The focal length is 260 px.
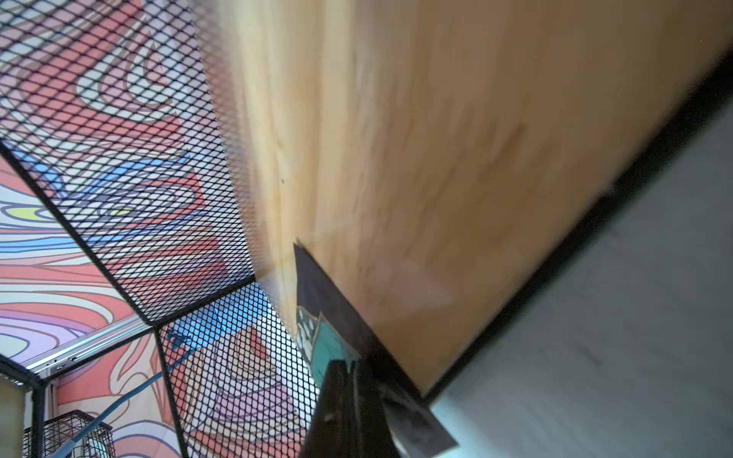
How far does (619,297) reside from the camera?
4.0cm

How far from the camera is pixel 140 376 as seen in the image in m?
0.523

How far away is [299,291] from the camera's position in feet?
0.397

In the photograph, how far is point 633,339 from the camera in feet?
0.133

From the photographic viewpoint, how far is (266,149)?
0.332 ft

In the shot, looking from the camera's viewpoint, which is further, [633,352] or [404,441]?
[404,441]

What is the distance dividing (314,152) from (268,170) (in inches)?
1.65

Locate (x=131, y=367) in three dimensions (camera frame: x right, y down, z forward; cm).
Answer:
(-46.1, 26.7, 53.0)

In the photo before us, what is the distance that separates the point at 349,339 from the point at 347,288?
0.022m

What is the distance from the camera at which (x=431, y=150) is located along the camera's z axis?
0.045 metres

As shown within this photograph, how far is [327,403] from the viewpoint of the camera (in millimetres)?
70

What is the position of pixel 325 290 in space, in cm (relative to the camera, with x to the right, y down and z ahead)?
(-1.2, 2.2, 10.0)

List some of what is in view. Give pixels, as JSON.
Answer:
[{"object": "wooden board", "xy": [436, 158]}, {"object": "mesh", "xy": [138, 158]}]

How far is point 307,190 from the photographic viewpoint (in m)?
0.084

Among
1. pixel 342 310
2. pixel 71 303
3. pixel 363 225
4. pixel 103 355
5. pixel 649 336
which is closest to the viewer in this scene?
pixel 649 336

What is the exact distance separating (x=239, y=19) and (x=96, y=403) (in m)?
0.713

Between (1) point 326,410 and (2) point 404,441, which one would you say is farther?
(2) point 404,441

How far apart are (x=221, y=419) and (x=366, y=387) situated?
0.595 meters
